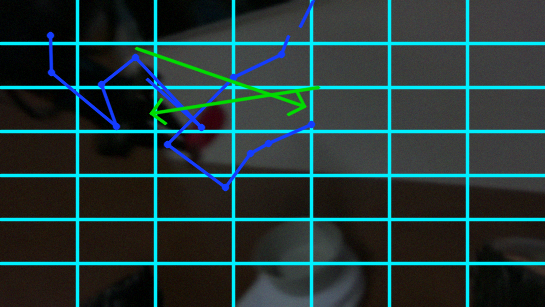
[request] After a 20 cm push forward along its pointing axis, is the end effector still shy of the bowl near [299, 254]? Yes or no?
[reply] yes
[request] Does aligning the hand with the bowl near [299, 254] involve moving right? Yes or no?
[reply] no
